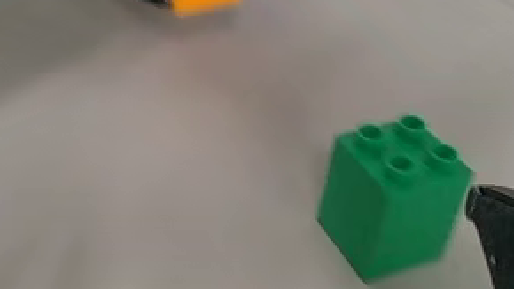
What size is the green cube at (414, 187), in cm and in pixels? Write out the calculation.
Actual span ≈ 5.3 cm
Opposite edges: (319, 219), (469, 169)
Span in the image = √((469 - 319)² + (219 - 169)²) = 158 px
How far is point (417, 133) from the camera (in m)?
0.217
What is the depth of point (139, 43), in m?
0.335
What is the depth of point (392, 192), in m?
0.202
